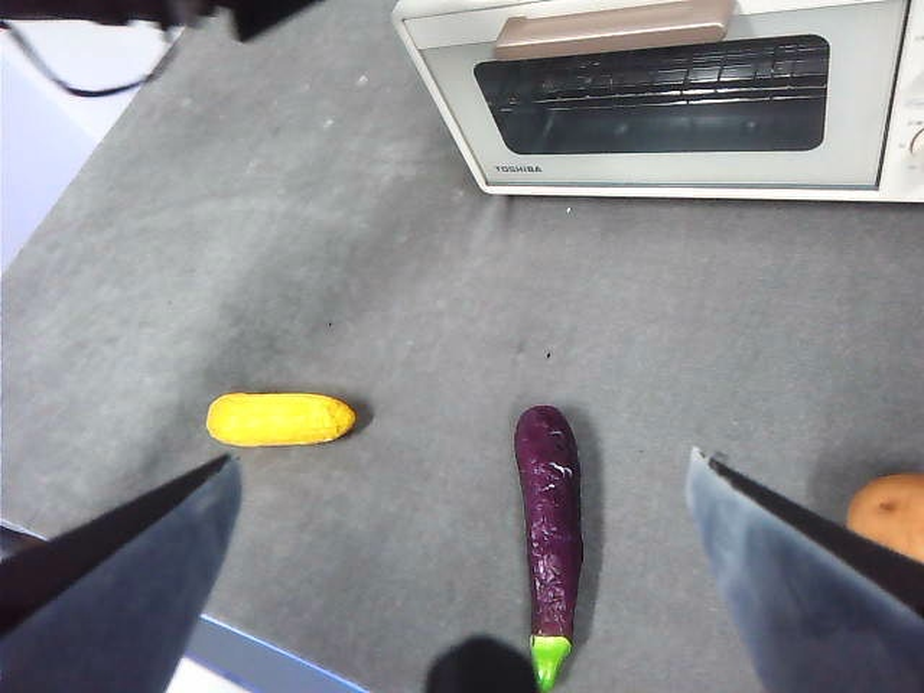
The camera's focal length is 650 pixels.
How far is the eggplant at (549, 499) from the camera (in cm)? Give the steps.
Actual span ≈ 15.3 cm
Edge pixels: (542, 406), (563, 660)
Span in the image = √((563 − 542)² + (660 − 406)²) = 255 px
Distance = focal length × actual span / span in the image = 650 × 15.3 / 255 = 39.0 cm
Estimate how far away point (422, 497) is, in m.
0.471
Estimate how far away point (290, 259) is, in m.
0.653
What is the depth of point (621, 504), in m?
0.417
